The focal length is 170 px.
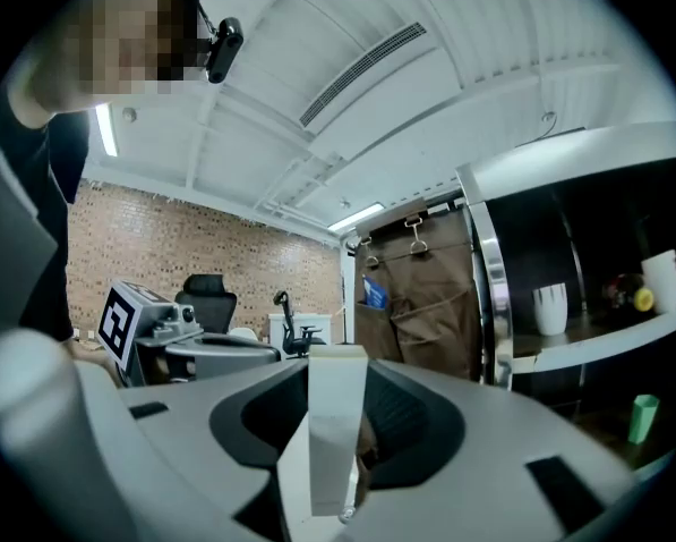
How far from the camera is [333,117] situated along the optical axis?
4.345ft

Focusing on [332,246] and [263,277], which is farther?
[332,246]

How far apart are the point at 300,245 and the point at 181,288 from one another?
2311mm

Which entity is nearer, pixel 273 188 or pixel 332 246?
pixel 273 188

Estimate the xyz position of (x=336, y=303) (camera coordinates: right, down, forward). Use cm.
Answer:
(-2.7, 75.2, 392.0)

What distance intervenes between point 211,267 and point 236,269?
0.398 metres

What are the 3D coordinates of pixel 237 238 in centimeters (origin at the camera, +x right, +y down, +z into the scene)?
(-172.0, -55.2, 264.7)

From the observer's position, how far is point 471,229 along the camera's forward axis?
0.781 feet

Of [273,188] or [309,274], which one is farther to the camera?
[309,274]

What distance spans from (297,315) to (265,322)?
58.0 cm

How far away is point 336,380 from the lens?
0.089 metres

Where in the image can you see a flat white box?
[333,437]

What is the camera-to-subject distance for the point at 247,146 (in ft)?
5.911

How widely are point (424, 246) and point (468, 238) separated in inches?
3.01

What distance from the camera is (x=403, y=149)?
1.952 m

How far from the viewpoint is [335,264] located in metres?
4.145

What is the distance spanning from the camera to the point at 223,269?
241.1 centimetres

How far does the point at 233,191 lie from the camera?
254.8cm
